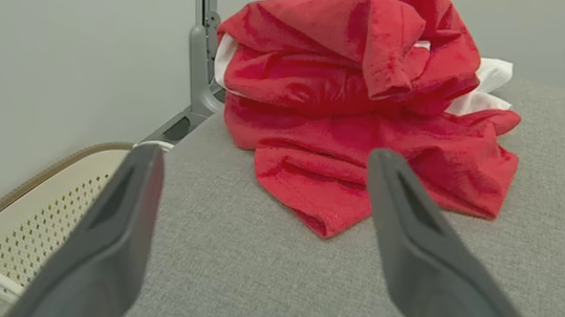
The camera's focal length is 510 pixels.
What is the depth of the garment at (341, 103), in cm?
39.8
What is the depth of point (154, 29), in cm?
87.6
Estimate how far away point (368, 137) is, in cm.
36.9
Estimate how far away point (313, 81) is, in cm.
37.6
